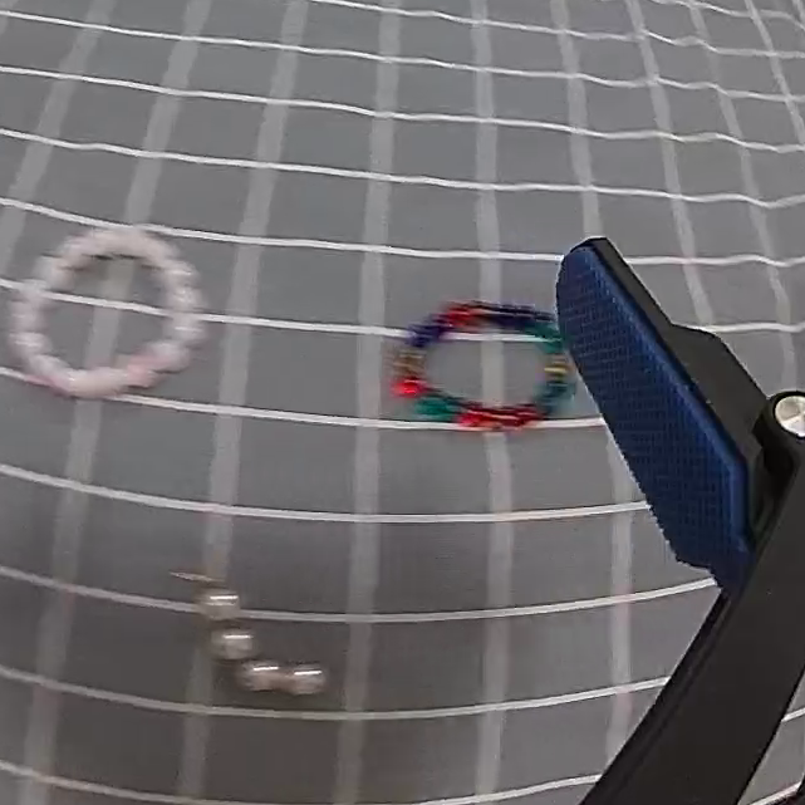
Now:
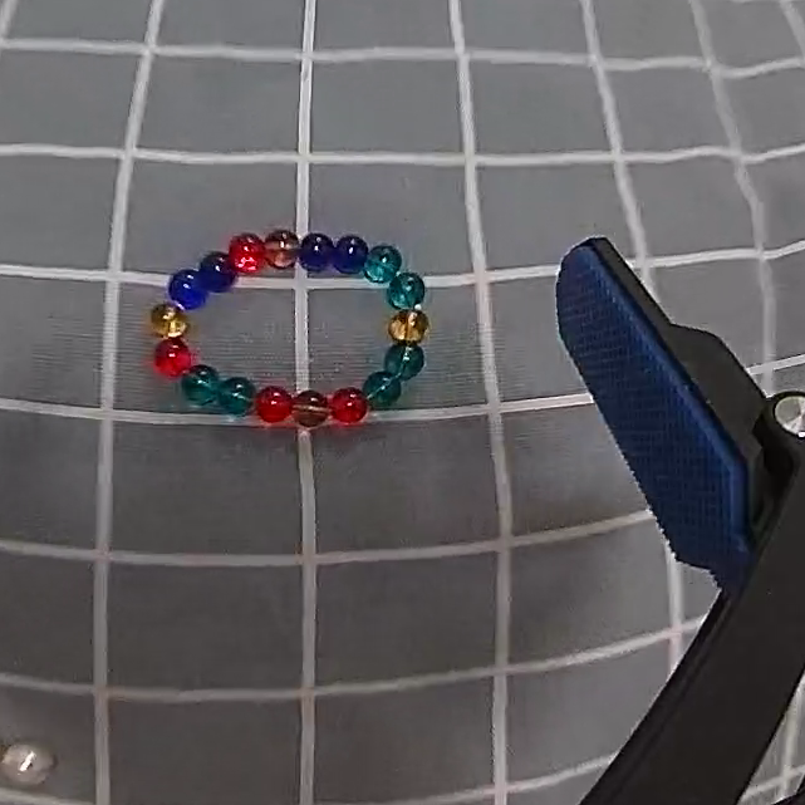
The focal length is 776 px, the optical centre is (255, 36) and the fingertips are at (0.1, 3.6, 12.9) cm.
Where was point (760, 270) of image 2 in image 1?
[783, 338]
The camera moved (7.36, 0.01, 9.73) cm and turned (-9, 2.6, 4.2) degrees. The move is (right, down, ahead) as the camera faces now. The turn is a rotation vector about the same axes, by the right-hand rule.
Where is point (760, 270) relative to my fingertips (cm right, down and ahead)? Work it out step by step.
In image 1: (783, 338)
Lens distortion: too large to triangulate
Estimated depth ≈ 19.6 cm
Right of the camera ≈ 15.7 cm
Down from the camera ≈ 7.3 cm
Offset = (right, down, depth) - fingertips = (15.7, 7.3, 19.6) - (0.1, 3.6, 12.9) = (15.6, 3.7, 6.7) cm
If I closed now, would that point be between the fingertips? no
